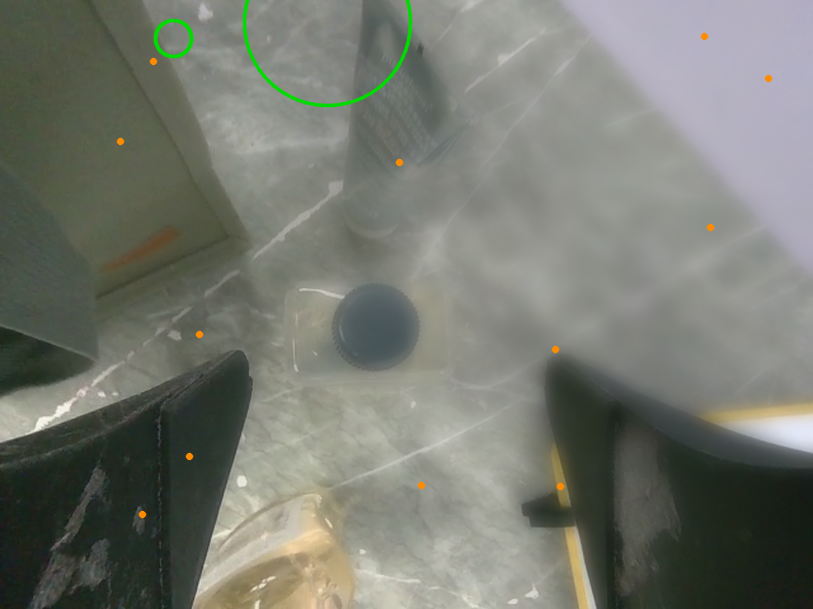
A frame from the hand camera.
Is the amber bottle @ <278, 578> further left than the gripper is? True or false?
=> true
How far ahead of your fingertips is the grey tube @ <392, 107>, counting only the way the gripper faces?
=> About 14.5 cm.
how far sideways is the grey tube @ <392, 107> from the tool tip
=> Best guess: 0.9 cm left.
